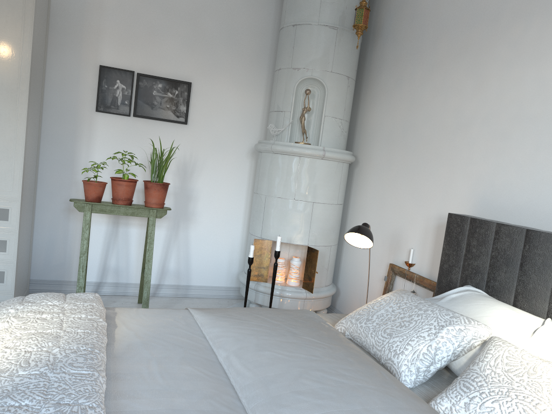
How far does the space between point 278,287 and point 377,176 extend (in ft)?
3.55

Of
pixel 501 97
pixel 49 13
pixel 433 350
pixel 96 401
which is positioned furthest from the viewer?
pixel 49 13

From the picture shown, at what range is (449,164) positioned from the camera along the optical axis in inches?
108

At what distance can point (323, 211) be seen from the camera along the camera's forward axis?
3.46 m

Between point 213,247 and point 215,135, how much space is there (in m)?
0.93

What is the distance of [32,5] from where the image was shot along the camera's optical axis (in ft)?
8.95

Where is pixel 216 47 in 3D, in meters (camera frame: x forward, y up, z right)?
(3.81, 1.34, -0.47)

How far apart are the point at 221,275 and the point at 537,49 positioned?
9.25ft

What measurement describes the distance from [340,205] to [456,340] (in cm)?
209

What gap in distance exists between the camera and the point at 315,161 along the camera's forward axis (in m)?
3.38

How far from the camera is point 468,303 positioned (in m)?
1.99

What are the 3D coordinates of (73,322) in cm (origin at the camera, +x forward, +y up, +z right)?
(152, -34, -64)

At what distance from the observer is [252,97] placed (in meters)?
3.96

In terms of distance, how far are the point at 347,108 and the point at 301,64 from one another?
1.55 feet

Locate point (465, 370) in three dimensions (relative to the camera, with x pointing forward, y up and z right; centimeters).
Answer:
(140, -45, 56)

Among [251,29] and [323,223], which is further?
[251,29]

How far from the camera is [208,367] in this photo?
1.44 metres

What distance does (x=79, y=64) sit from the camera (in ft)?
11.5

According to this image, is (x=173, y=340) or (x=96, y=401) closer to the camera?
(x=96, y=401)

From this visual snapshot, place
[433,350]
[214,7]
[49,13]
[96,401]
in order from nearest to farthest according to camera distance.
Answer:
[96,401]
[433,350]
[49,13]
[214,7]

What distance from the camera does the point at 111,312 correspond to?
1.83 metres

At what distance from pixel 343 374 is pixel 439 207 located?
1712 millimetres

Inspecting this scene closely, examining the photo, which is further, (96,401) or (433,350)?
(433,350)
